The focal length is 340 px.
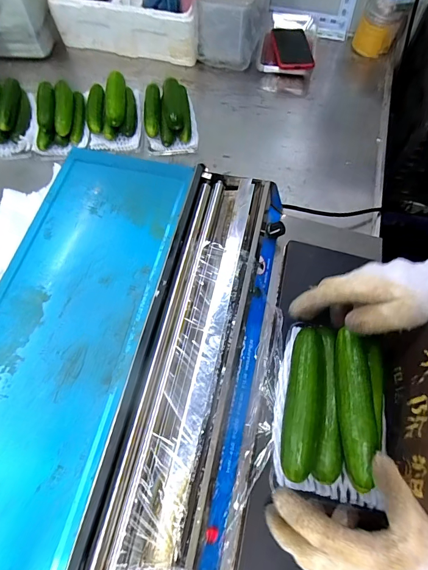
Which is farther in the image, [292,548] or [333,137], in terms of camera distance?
[333,137]

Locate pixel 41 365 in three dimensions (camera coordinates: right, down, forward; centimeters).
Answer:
(-16.8, 7.8, 33.4)

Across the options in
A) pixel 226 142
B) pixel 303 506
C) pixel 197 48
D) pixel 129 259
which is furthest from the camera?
pixel 197 48

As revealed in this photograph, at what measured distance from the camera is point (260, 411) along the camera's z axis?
0.344 meters

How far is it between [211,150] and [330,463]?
0.578 meters

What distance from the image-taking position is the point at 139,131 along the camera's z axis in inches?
26.85

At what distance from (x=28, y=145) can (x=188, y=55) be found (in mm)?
416

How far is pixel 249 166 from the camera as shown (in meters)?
0.680

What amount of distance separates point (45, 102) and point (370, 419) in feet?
2.448

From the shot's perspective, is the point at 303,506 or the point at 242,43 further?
the point at 242,43

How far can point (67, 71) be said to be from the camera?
817 millimetres

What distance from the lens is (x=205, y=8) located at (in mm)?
687

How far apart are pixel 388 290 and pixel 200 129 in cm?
52.2

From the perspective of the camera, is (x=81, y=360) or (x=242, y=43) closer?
(x=81, y=360)

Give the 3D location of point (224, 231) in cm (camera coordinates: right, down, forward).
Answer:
(1.3, -6.6, 42.6)

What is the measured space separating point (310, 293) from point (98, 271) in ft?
0.752

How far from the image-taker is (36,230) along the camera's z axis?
15.84 inches

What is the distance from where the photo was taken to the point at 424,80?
2.370 ft

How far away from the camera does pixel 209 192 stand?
0.441 metres

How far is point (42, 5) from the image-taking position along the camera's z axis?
75.1 centimetres

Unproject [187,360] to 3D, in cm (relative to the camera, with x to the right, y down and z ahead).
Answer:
(-2.6, 7.4, 33.5)

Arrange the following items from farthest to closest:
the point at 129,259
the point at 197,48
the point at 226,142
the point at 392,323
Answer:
the point at 197,48 > the point at 226,142 > the point at 129,259 > the point at 392,323

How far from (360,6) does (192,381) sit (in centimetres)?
95.7
